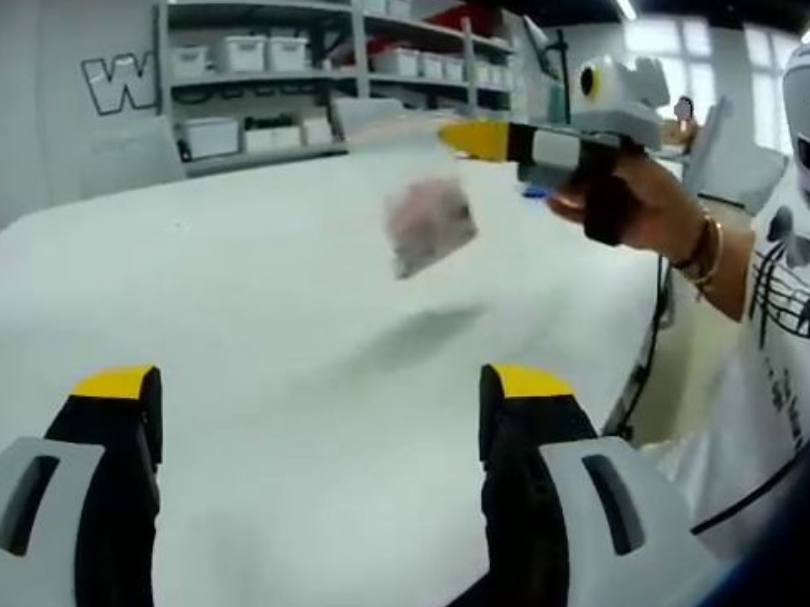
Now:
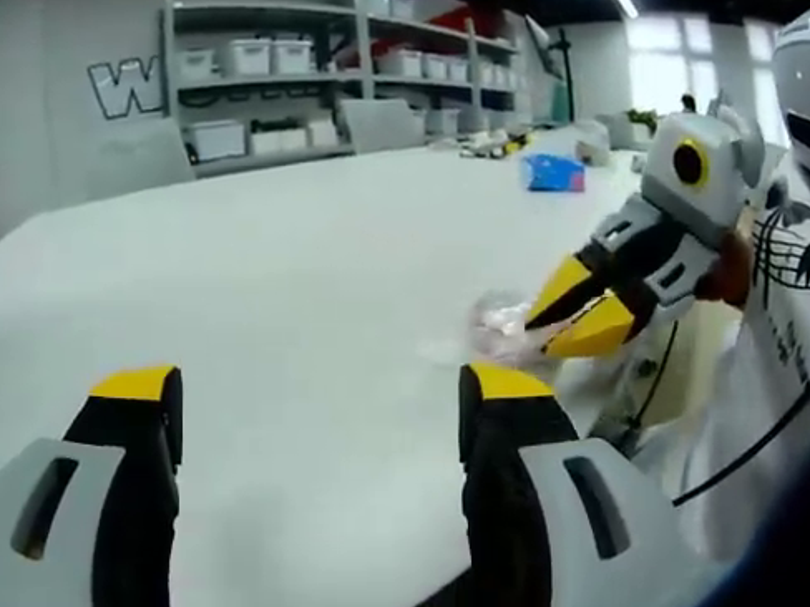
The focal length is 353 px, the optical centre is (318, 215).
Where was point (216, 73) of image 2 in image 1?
[210, 70]
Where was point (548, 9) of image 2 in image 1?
[547, 10]
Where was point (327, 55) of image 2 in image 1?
[323, 53]
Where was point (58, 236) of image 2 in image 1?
[45, 238]
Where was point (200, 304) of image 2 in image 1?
[176, 318]
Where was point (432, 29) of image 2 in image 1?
[428, 27]
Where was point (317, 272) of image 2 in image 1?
[298, 286]
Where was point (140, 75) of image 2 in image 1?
[134, 71]
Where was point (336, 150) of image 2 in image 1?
[329, 148]
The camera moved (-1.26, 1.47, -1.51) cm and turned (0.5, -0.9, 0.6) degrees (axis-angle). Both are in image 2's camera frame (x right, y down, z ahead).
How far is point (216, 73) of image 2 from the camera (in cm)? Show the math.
In image 1: (210, 70)
Lens distortion: too large to triangulate
Estimated depth ≈ 229.8 cm
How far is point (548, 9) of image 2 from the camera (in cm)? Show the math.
In image 1: (547, 10)
Lens distortion: too large to triangulate
Estimated depth ≈ 374.9 cm
